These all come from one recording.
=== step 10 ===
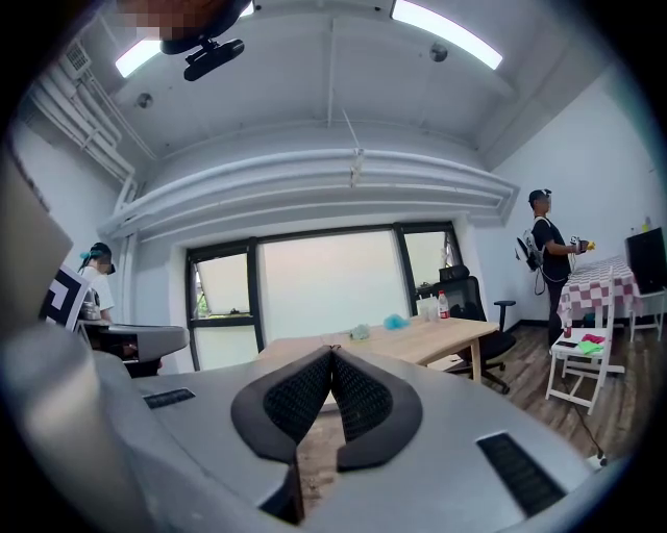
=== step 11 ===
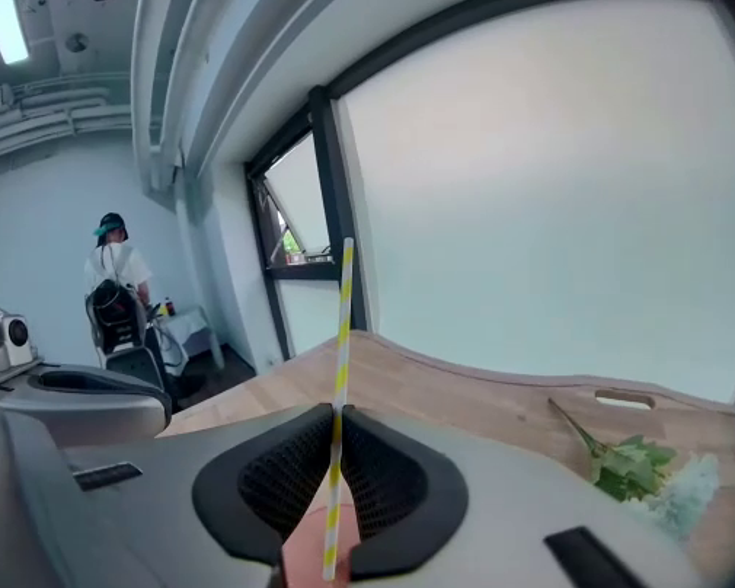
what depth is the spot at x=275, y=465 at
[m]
About 0.06 m
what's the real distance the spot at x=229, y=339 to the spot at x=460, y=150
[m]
About 2.43 m
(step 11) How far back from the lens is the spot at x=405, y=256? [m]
About 0.87 m
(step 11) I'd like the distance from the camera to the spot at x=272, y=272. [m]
About 1.49 m
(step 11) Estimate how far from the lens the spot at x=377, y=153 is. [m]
About 0.81 m
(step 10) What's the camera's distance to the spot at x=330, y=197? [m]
About 1.46 m
